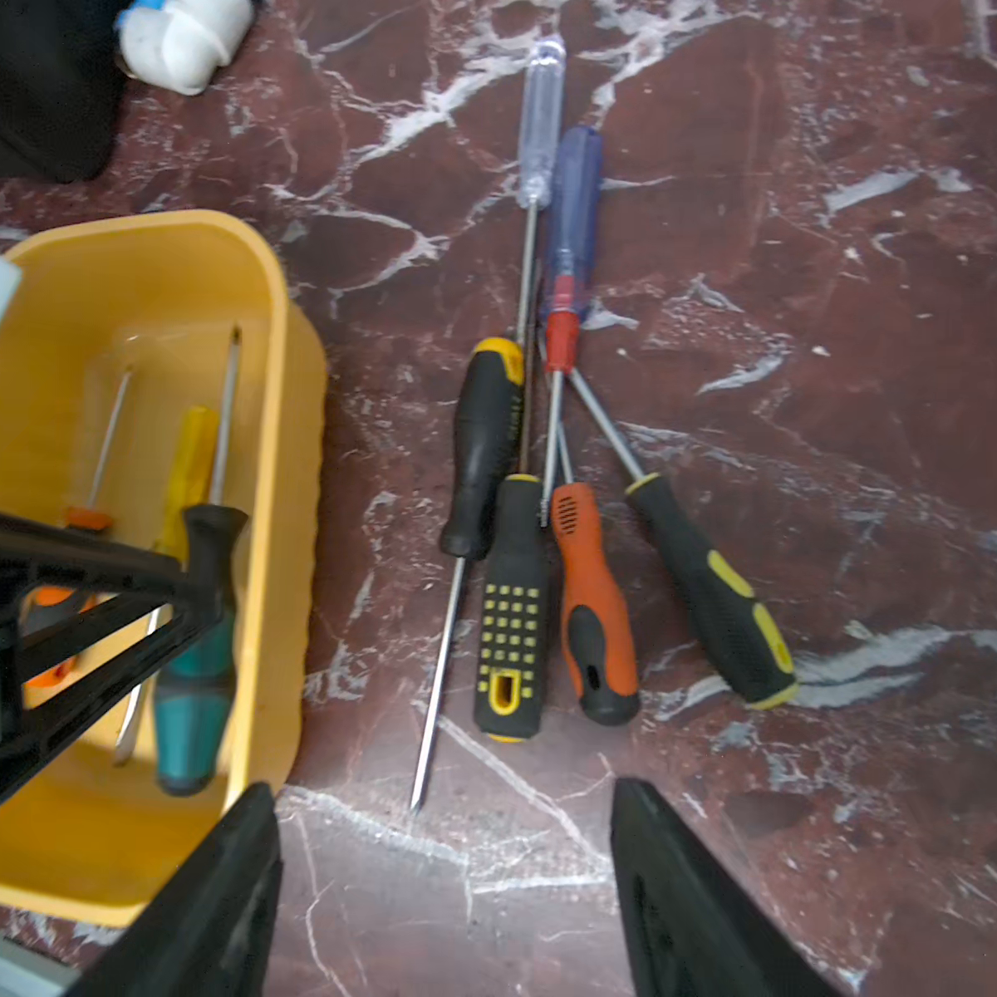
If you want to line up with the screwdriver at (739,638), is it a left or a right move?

right

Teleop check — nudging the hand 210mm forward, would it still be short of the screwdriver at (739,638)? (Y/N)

N

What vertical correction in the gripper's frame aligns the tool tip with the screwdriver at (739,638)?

down 40mm

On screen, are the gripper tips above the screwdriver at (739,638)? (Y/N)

N

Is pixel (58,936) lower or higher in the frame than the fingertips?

lower

